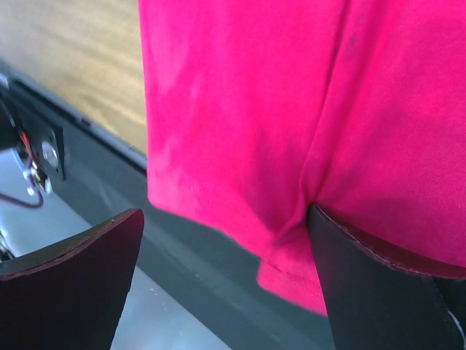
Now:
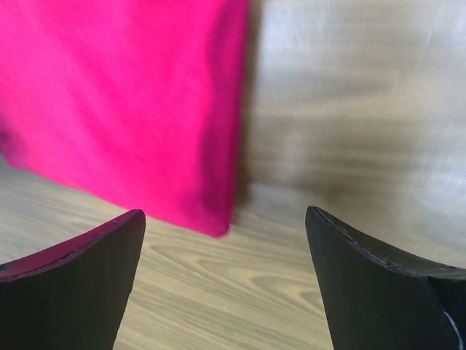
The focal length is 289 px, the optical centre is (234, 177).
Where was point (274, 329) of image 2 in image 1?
out of view
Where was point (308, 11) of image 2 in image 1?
out of view
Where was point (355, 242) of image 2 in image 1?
on the gripper
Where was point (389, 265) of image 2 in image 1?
on the gripper
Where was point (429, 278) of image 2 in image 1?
on the gripper
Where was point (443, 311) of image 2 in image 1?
on the gripper
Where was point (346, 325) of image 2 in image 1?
on the gripper
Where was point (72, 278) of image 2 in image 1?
on the gripper
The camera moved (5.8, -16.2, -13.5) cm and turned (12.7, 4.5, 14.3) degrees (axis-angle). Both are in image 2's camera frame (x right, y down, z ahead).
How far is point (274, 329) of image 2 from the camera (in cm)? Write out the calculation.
Match in image 1: out of view, so can't triangulate
Estimated depth ≈ 21.2 cm
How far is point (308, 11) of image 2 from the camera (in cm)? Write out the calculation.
Match in image 1: out of view, so can't triangulate
Estimated depth ≈ 12.6 cm
